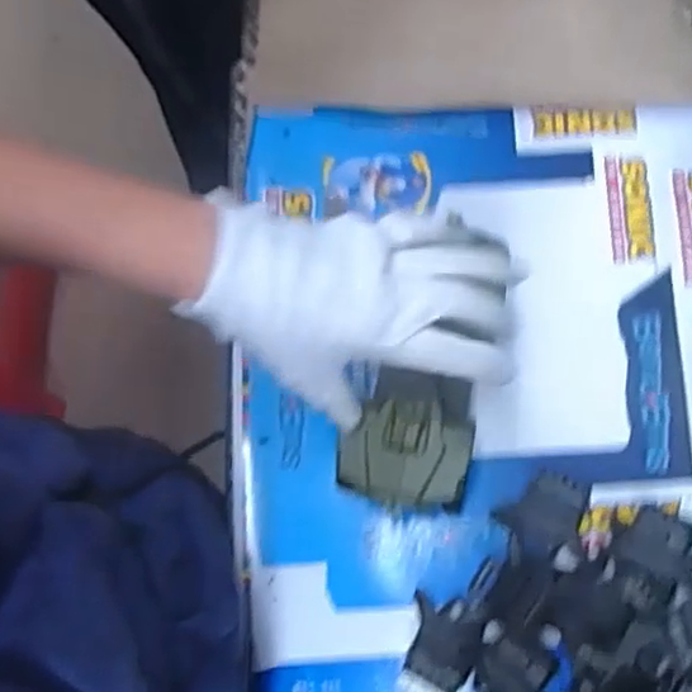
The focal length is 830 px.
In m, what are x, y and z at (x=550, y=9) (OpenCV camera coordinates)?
(0.166, -0.265, 0.659)

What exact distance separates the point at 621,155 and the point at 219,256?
0.330 meters

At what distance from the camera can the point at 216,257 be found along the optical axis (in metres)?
0.404

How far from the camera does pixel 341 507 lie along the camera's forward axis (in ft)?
1.811

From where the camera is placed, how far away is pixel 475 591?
0.513 m

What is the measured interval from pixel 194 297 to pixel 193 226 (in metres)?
0.033

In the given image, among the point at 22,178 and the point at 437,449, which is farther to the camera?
the point at 437,449

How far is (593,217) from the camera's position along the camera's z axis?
0.576 m

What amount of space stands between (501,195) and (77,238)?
0.982 feet

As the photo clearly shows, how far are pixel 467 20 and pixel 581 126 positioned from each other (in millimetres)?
147

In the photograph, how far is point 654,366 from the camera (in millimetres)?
541

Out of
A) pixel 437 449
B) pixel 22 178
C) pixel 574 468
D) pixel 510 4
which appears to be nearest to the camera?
pixel 22 178

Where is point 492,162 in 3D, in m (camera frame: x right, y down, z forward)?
(0.111, -0.134, 0.611)

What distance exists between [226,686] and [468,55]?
50.0 centimetres

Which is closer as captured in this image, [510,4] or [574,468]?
[574,468]

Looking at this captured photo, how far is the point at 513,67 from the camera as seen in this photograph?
65.7 centimetres

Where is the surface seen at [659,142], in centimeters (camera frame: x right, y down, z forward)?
(23.0, -14.8, 58.7)

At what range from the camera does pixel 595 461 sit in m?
0.534

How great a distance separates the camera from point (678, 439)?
53.2cm

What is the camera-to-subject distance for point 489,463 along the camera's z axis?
54.2cm

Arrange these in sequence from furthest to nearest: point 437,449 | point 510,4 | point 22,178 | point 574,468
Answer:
point 510,4 > point 574,468 > point 437,449 > point 22,178

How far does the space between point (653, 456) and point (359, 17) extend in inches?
16.21
